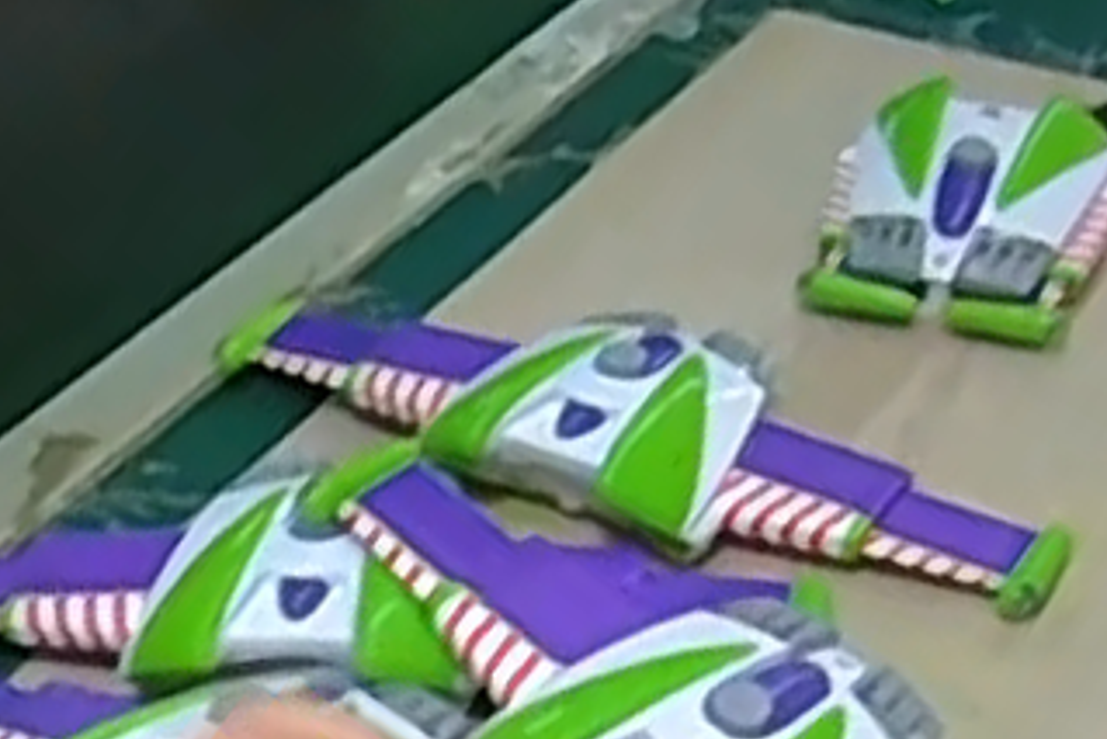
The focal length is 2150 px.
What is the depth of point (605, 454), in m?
0.671
